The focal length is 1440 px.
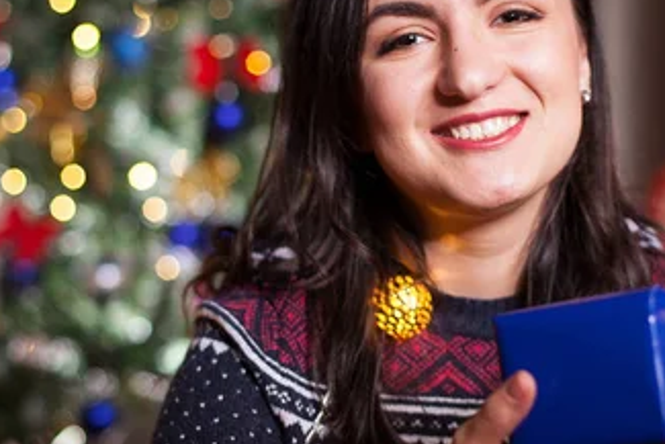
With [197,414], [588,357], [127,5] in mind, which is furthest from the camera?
[127,5]

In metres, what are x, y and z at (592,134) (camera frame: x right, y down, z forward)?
(0.25, -0.09, 1.41)

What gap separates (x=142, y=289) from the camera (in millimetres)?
3432

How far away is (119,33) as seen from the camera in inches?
132

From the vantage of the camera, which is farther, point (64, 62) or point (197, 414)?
point (64, 62)

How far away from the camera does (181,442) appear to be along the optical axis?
3.94 ft

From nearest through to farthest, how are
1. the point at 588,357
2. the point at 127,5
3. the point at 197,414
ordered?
the point at 588,357, the point at 197,414, the point at 127,5

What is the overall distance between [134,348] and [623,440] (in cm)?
255

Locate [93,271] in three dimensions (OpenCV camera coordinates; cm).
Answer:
(-56, 12, 342)

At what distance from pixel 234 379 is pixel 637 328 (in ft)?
1.55

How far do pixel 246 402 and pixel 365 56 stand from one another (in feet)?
1.01

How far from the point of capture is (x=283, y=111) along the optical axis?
4.52ft

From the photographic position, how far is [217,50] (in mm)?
3360

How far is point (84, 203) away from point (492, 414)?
103 inches

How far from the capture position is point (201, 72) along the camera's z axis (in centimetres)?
332

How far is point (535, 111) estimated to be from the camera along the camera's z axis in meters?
1.17

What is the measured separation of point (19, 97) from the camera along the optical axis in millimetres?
3449

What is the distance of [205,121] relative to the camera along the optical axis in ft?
11.0

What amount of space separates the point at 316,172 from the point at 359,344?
188mm

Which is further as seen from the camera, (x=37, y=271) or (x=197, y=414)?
(x=37, y=271)

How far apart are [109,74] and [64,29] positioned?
14 cm

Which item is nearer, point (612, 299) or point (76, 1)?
point (612, 299)

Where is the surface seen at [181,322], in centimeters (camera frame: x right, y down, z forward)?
(-35, 23, 338)
